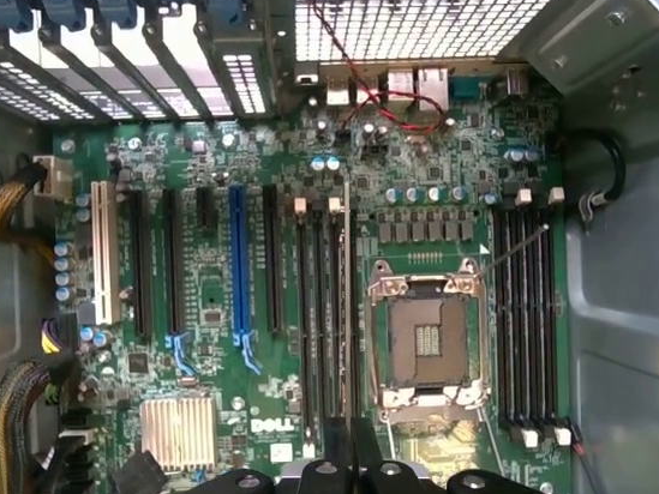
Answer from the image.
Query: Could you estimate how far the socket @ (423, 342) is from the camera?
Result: Estimated at 30.0cm.
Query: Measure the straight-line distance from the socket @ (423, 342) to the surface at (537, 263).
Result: I'd say 8.8cm.
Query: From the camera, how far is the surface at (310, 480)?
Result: Close to 9.5cm.
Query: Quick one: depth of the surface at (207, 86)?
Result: About 24.2cm from the camera.
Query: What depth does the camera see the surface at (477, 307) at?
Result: Depth: 30.3cm.
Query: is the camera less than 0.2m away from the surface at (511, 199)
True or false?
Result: False
